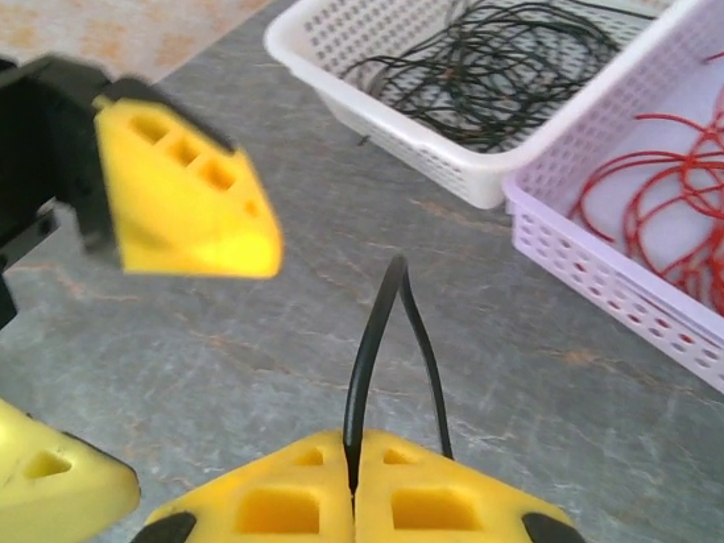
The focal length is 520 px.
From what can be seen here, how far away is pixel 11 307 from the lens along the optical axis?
0.155 meters

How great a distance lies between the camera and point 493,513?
0.211 ft

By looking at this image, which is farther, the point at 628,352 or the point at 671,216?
the point at 671,216

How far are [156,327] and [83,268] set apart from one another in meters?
0.111

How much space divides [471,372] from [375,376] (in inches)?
2.68

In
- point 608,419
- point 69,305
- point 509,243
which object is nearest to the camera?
point 608,419

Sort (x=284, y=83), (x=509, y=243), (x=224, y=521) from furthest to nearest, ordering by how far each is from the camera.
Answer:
1. (x=284, y=83)
2. (x=509, y=243)
3. (x=224, y=521)

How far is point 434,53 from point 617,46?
0.555 feet

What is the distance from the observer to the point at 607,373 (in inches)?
13.54

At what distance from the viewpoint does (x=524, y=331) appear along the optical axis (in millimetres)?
369

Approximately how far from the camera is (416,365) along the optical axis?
371mm

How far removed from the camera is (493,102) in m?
0.472

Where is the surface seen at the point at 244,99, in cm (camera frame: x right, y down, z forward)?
(-12.8, -18.7, 55.5)

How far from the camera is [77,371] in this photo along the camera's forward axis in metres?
0.422

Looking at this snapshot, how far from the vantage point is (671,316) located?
303 mm

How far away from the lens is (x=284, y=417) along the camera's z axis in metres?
0.370

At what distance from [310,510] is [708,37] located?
20.41 inches

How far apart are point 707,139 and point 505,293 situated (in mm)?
207

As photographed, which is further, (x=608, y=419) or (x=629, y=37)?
(x=629, y=37)

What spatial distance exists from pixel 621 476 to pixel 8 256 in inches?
13.17

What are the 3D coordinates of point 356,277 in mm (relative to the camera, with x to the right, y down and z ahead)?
(-4, 5, 417)

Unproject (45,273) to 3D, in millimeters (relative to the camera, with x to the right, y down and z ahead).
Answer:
(-300, 2, 483)
